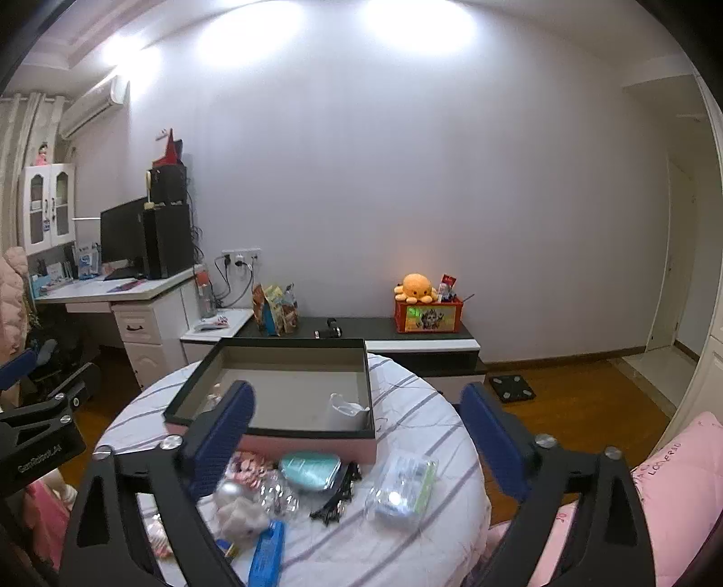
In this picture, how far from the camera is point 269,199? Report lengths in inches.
52.8 in

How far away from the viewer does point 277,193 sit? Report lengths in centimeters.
132.9 cm

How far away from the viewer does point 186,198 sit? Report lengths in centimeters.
124.9 cm

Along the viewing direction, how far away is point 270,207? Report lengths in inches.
53.3 in

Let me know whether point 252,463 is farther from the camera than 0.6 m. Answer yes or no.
No

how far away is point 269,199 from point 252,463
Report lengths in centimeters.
135.3 cm

